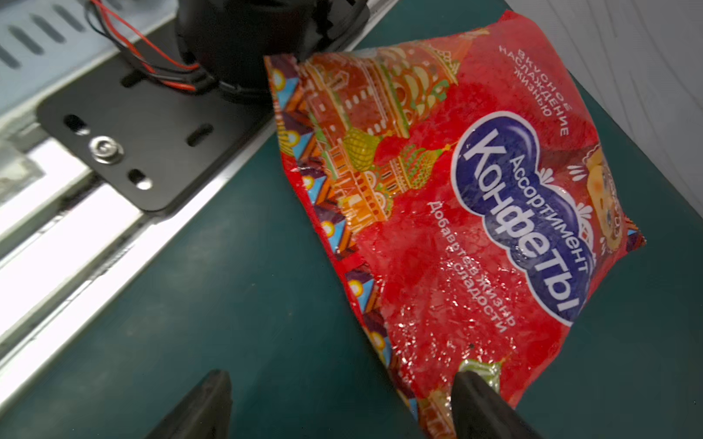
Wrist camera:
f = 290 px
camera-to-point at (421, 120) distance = 16 centimetres
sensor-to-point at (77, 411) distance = 11 centimetres
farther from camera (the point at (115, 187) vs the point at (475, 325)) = the point at (475, 325)
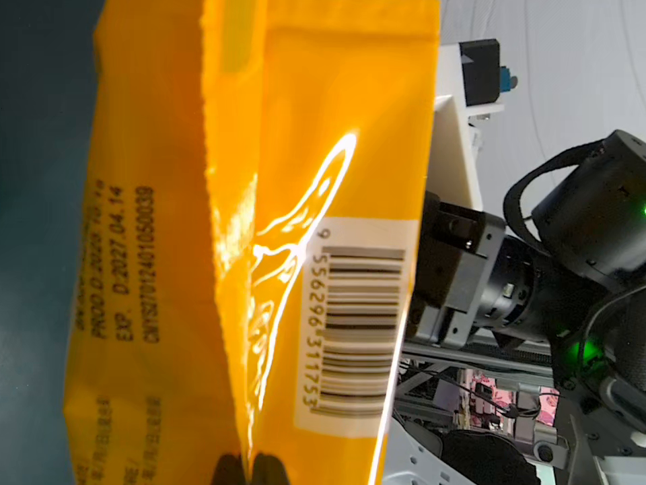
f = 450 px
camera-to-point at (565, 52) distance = 46 centimetres
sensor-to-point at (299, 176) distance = 8 centimetres
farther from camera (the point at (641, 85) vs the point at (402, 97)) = the point at (641, 85)
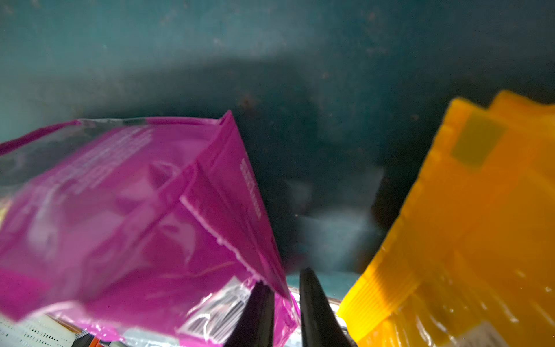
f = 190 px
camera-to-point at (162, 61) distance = 8 centimetres
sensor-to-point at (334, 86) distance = 7 centimetres
